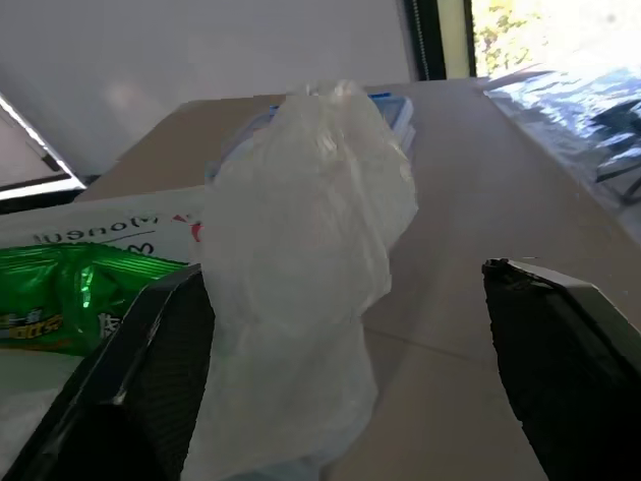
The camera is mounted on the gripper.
(1) How far away does pixel (x=232, y=356) sit from the point where this was shot? (Unit: millimetres)
Solution: approximately 92 millimeters
(2) Estimate the true distance between pixel (x=163, y=331) and pixel (x=279, y=354). (Unit: millimetres)
Solution: approximately 34 millimeters
(3) How far does pixel (x=163, y=331) lie from the point of view of this shot? (Unit: millimetres)
Solution: approximately 66 millimeters
(4) For pixel (x=267, y=130) and pixel (x=580, y=339), how much farther from the camera is the first? (Unit: millimetres)
Solution: approximately 32 millimeters
(5) Need to know the nearer one: pixel (x=279, y=354) or pixel (x=614, y=333).
Solution: pixel (x=614, y=333)
(6) How far away does pixel (x=184, y=416) sit from the point where this was shot? (Unit: millimetres)
Solution: approximately 71 millimeters
(7) Measure the straight-line distance from pixel (x=580, y=339) to pixel (x=184, y=416). (Unit: millimetres)
Solution: approximately 68 millimeters
